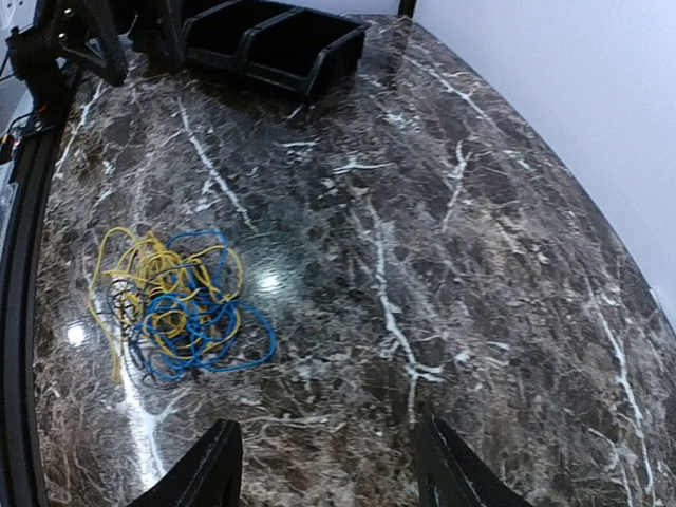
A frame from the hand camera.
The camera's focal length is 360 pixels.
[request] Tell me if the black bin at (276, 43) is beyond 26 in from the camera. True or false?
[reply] false
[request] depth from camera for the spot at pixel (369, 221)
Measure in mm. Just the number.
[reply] 362
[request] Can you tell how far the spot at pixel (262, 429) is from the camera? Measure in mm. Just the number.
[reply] 248
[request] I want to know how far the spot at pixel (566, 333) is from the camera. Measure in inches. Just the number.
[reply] 12.3
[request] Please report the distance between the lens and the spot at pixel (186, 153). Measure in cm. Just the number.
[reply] 39.3
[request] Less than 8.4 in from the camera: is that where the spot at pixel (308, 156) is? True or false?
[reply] false
